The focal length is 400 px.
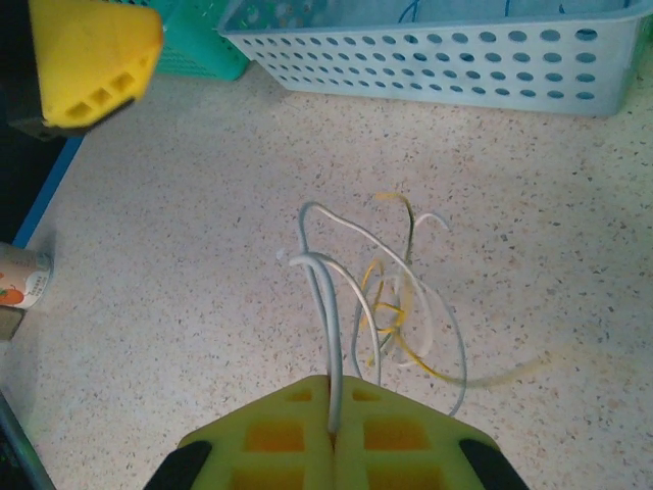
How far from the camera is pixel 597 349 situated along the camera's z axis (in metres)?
0.195

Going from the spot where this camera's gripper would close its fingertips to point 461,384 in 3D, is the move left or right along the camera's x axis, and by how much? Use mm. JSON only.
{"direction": "right", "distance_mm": 73}

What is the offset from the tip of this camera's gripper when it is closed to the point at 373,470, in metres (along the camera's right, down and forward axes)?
(0.005, -0.002, -0.035)

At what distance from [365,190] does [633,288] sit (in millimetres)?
172

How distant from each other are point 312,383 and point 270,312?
22.5 cm

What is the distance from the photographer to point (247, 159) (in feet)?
1.245

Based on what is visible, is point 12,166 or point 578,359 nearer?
point 578,359

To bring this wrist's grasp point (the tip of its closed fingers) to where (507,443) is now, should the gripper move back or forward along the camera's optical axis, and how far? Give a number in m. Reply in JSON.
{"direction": "forward", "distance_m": 0.109}

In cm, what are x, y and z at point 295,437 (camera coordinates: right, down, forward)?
(-0.6, 3.4, 7.2)

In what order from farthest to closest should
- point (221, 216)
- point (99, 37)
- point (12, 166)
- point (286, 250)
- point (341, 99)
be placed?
point (12, 166), point (221, 216), point (341, 99), point (286, 250), point (99, 37)

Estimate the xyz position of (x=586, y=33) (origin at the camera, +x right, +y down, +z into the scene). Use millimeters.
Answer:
(116, -97, 178)

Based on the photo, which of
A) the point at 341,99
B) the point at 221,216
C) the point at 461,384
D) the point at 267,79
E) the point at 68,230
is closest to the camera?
the point at 461,384

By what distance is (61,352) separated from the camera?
1.427 ft

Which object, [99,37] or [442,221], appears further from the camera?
[442,221]

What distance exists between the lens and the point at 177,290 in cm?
37.0

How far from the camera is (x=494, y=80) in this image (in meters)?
0.233

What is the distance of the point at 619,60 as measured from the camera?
0.599ft

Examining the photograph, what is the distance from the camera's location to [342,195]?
12.10 inches

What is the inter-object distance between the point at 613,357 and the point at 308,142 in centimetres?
26.2

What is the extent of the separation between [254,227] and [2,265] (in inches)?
13.13

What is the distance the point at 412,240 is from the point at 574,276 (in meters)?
0.095

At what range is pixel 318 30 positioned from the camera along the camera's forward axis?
0.255 meters

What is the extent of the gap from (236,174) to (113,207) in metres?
0.198

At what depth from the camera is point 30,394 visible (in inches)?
17.32

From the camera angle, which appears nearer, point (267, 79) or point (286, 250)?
point (286, 250)

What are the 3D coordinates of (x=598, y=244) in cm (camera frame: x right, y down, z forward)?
(14.3, -0.2, 21.0)

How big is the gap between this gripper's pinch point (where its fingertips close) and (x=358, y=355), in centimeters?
17.0
